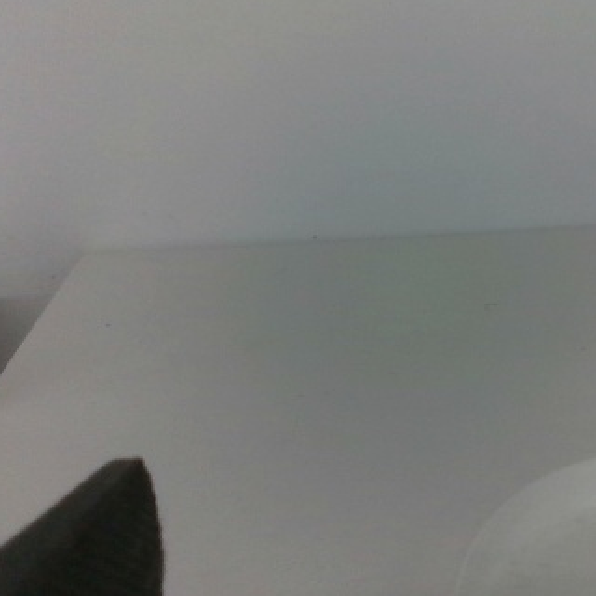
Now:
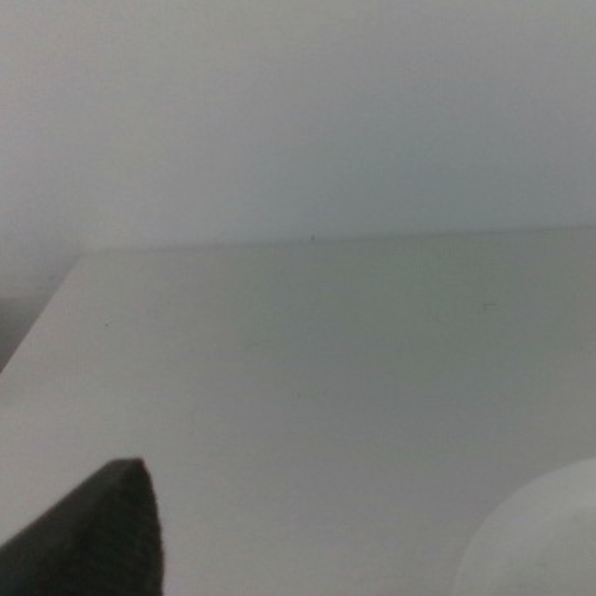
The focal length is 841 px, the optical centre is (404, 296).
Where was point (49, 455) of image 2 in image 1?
[50, 454]
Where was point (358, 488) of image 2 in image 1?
[359, 488]
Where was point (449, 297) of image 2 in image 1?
[451, 297]
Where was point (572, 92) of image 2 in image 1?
[574, 92]
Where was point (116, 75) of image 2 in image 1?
[117, 75]
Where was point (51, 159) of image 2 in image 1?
[52, 158]
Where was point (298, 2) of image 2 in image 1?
[300, 2]
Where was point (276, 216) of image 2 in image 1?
[277, 216]
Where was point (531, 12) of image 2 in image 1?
[533, 12]
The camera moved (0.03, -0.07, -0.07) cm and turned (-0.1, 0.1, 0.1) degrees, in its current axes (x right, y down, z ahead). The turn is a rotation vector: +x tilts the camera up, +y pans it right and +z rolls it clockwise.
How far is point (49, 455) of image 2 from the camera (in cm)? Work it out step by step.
Match in image 1: (50, 454)
Lens distortion: small
Corrected for the turn = (50, 454) rotated by (0.1, -0.1, -0.1) degrees = (49, 453)
Shift in y = 453 - 455 = -2 px, too small to triangulate
Estimated depth ~ 42.2 cm
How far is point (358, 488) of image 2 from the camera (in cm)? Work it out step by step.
Match in image 1: (359, 488)
Lens distortion: small
Corrected for the turn = (359, 488) rotated by (0.1, -0.1, -0.1) degrees = (358, 487)
Shift in y = 487 - 488 = -1 px, too small to triangulate
Estimated depth ~ 38.8 cm
